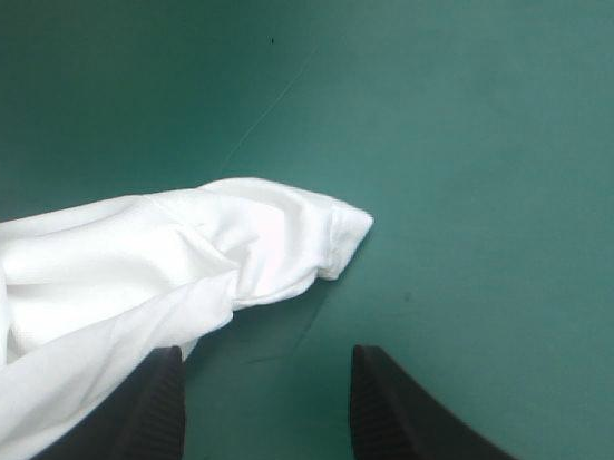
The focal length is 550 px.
Query: Between the teal-green cover at (457, 134) and the T-shirt at (235, 240), which sits closer to the tool tip?
Result: The T-shirt.
